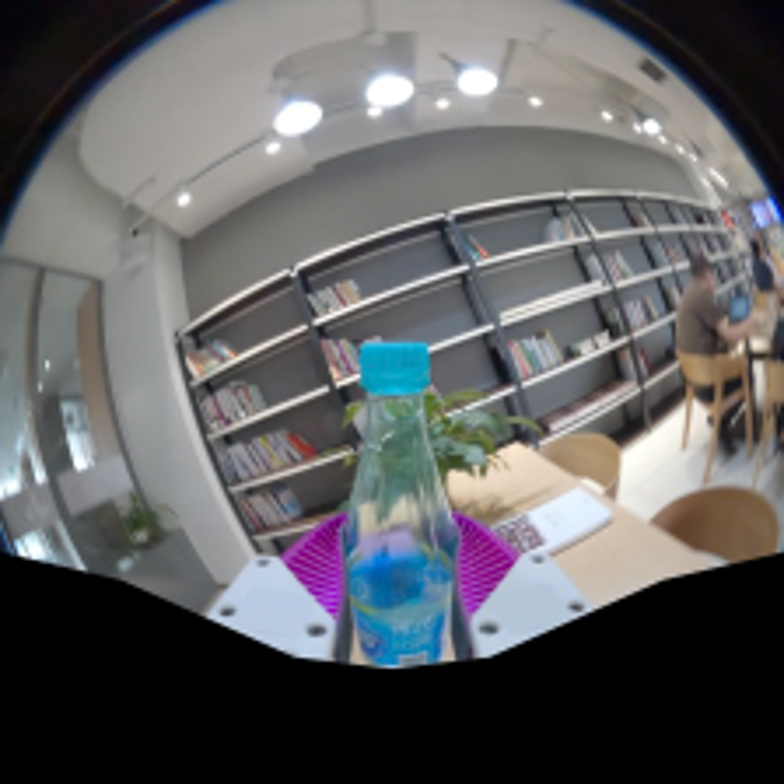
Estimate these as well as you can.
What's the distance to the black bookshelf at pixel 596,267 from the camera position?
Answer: 184.5 cm
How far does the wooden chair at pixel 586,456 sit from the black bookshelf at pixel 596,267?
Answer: 181.7 cm
